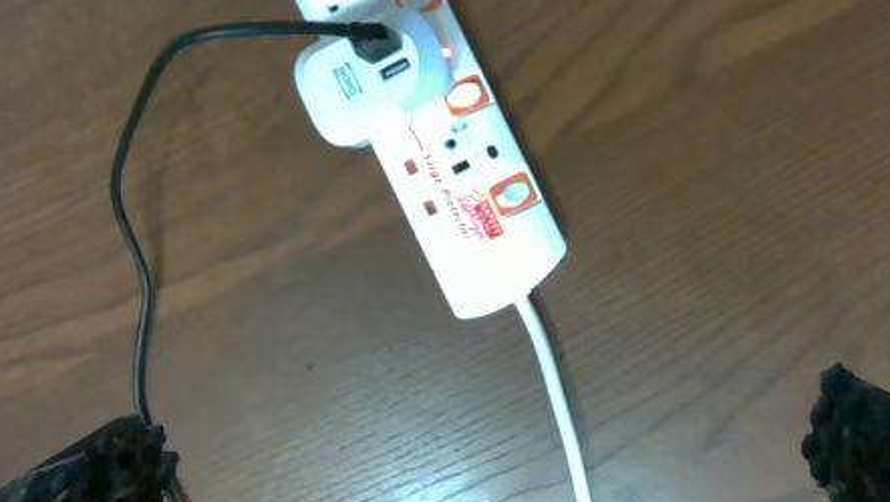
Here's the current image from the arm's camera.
Compared with the jaws, is the white adapter at (349, 89) on the left or the right?
Left.
From where this photo was taken, how far away is the socket at (466, 196)?
32.1 centimeters.
Please estimate how far the white adapter at (349, 89) lies ahead of the gripper tips along its pointing axis.
21.5 centimeters.
Is the gripper's aim off the socket at (466, 196) by no more than 3 centimeters? Answer yes or no.
No.
